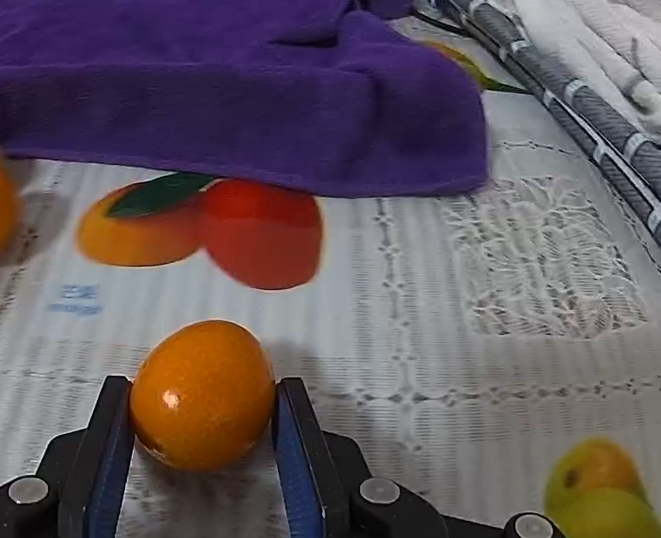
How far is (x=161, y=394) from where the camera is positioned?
98 mm

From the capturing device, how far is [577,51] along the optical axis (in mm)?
227

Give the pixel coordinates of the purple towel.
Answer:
(126, 57)

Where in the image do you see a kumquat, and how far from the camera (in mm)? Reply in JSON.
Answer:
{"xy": [204, 396], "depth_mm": 98}

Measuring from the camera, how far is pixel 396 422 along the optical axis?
0.439 ft

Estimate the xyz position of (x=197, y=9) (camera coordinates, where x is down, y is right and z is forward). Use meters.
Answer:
(-0.153, -0.072, 0.272)

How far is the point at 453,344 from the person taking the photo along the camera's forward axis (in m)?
0.153

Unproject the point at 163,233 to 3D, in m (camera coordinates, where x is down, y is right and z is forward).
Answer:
(-0.012, -0.055, 0.165)

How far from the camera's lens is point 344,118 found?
0.574 feet

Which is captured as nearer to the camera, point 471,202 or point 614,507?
point 614,507

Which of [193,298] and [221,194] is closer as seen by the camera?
[193,298]

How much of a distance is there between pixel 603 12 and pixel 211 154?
0.705 ft

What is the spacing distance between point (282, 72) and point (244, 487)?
131 mm

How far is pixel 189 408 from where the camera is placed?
0.097 metres

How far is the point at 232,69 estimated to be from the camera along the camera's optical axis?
168 mm

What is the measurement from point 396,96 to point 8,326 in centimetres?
15.0

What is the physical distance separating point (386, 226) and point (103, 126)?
4.30 inches

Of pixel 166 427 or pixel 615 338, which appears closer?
pixel 166 427

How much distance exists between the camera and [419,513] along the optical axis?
7.4 centimetres

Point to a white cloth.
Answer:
[650, 24]
